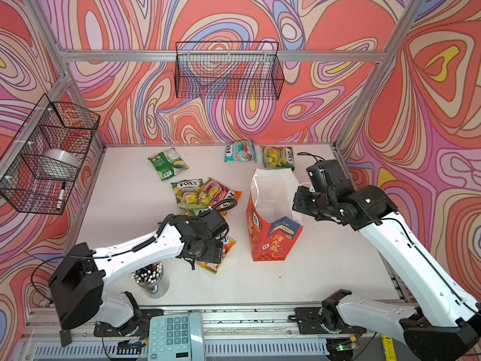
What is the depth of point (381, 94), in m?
0.983
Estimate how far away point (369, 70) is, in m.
0.993
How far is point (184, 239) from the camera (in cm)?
54.0
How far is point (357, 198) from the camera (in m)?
0.469
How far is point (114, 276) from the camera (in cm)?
44.5
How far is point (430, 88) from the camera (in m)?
0.752
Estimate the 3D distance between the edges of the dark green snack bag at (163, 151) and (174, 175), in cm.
13.9
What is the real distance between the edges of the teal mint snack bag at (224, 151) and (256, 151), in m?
0.153
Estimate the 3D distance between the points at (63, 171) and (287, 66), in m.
0.893
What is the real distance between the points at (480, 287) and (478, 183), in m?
0.257
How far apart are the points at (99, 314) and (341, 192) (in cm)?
57.5
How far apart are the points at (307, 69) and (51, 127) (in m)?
0.951
